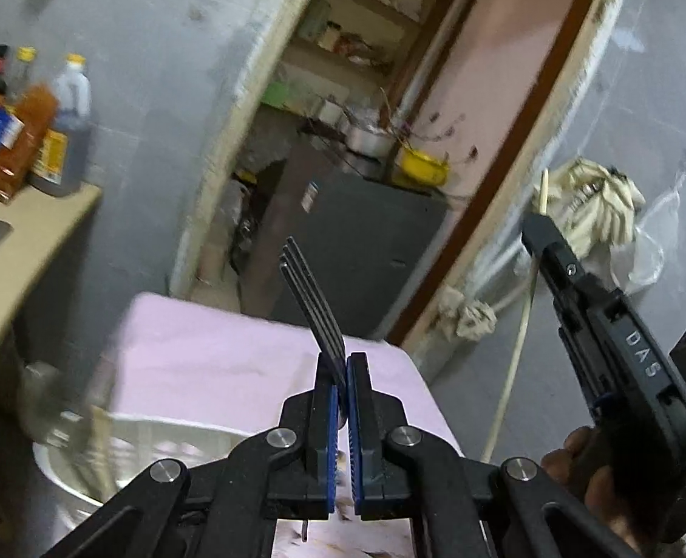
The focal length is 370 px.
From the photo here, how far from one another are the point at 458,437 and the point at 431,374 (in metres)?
0.243

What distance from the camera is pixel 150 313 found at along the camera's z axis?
0.450m

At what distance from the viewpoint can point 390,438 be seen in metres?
0.081

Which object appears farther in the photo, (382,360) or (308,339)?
(382,360)

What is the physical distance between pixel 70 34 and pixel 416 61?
69.61 inches

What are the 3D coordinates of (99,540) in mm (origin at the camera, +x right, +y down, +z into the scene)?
(-44, 48, 44)

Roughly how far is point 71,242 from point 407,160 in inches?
46.42

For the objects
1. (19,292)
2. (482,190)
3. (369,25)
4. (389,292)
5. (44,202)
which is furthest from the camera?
(369,25)

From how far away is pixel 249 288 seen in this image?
1693 millimetres

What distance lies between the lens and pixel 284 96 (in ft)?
5.567

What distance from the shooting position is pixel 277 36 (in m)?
0.590

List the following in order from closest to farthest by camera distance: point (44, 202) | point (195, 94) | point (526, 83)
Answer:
point (44, 202)
point (195, 94)
point (526, 83)

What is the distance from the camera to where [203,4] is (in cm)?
50.2

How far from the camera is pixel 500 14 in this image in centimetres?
129.3

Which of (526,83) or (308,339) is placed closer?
(308,339)

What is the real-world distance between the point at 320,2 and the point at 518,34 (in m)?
1.027

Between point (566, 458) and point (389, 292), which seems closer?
point (566, 458)

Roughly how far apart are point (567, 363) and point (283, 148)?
1.689 meters

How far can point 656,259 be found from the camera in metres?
0.568

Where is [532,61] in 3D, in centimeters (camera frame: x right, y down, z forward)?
(72.0, -81.4, 110.1)

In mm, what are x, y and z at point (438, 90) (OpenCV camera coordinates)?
(482, -937, 1662)

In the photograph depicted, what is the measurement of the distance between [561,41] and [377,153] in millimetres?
861

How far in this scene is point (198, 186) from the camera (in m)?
0.702
